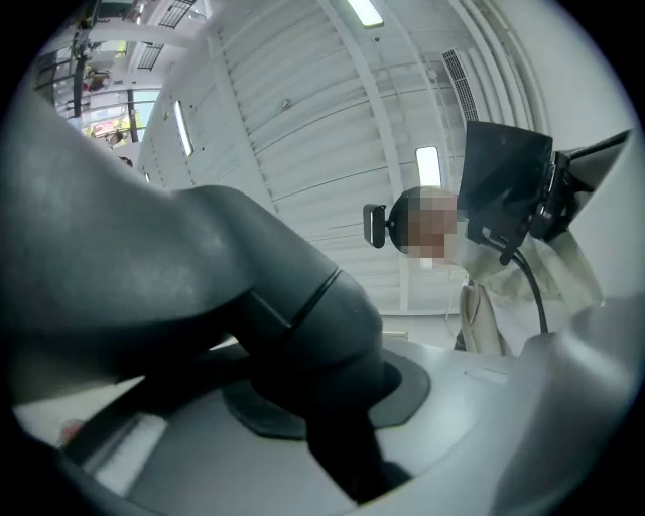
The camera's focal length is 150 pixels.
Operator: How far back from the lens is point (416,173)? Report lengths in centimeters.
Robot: 127.2 cm
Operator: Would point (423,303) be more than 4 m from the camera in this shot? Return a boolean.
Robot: false
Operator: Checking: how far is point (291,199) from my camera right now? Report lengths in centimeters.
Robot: 197.5 cm
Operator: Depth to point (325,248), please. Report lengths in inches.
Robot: 86.6 in
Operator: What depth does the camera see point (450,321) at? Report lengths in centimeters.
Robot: 181.8 cm
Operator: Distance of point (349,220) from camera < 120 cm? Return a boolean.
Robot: false
